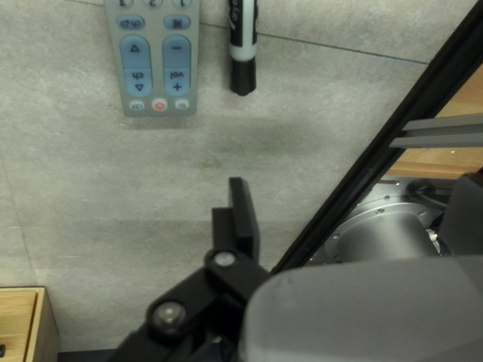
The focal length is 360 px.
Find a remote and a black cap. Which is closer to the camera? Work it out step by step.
Remote: pixel (153, 25), depth: about 18.6 cm
Black cap: pixel (243, 68), depth: about 22.1 cm
Depths: 18.6 < 22.1
Closer to the camera: remote
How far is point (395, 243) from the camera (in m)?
0.371
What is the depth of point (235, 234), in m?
0.114
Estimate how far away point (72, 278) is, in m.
0.431
